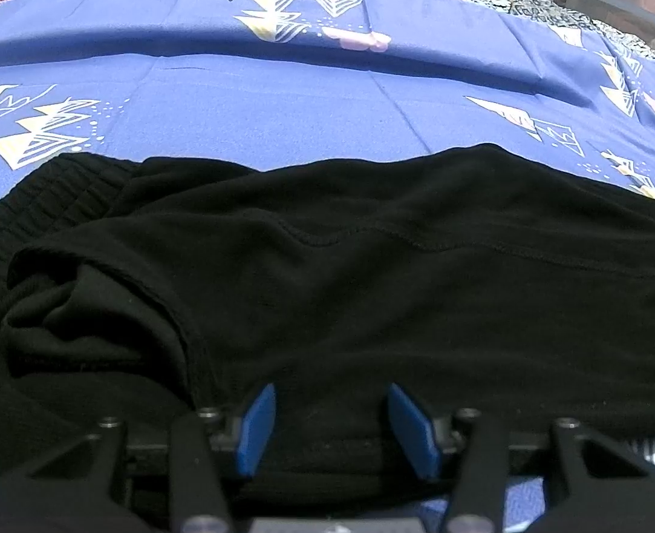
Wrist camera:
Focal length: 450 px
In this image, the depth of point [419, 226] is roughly 237 mm.
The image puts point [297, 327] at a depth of 176 mm.
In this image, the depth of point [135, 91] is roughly 379 mm.
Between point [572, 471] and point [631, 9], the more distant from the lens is point [631, 9].
